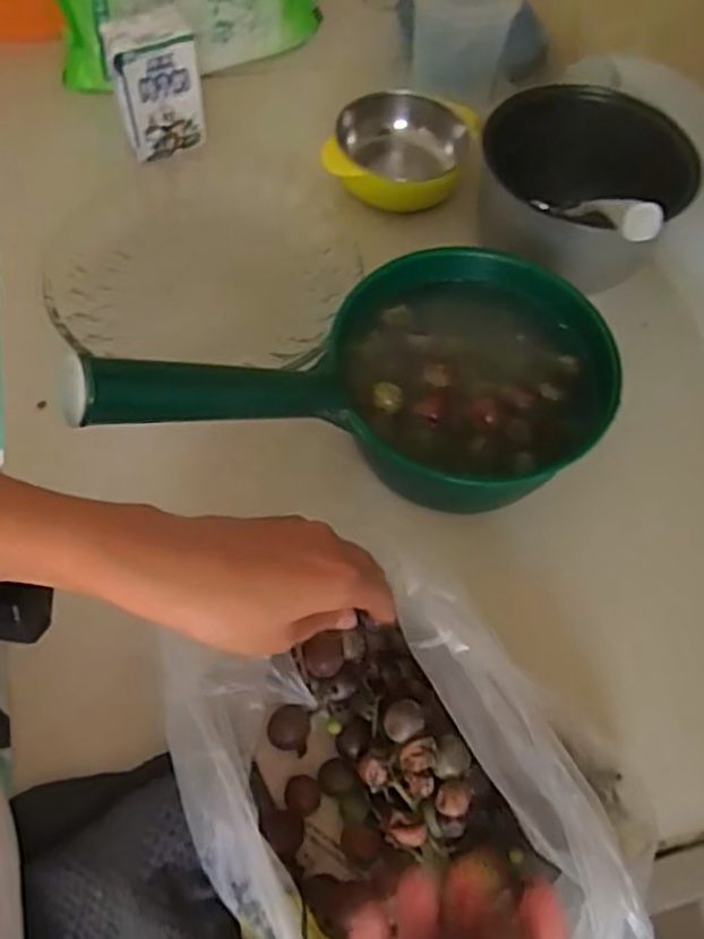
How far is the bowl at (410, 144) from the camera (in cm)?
64.4
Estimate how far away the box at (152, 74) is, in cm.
61.6
